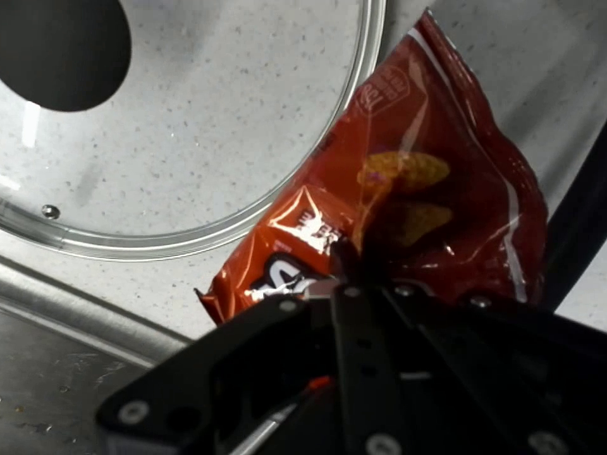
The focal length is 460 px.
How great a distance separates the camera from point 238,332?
107 millimetres

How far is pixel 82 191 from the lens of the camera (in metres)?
0.271

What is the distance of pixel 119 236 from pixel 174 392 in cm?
22.5

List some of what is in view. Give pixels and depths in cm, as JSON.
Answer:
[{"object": "crumpled bag", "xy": [403, 120], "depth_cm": 15.2}]

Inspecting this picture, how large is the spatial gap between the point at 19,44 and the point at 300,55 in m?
0.132

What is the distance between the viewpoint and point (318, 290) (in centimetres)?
13.4

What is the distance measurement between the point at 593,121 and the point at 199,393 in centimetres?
28.2

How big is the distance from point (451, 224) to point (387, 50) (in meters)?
0.130

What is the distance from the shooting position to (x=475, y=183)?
15.4cm

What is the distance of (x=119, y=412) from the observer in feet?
0.270

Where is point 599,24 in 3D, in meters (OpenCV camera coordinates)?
(0.153, -0.105, 0.250)

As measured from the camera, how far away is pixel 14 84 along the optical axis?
17.4cm

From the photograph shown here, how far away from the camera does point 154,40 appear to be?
23.2 cm

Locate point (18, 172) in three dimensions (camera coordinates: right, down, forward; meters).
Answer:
(-0.169, -0.032, 0.261)

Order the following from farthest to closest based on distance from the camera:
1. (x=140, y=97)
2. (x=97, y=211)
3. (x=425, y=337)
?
(x=97, y=211) > (x=140, y=97) > (x=425, y=337)

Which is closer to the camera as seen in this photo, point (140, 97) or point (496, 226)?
point (496, 226)

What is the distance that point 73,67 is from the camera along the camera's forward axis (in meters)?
0.173

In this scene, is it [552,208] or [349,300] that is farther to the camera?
[552,208]
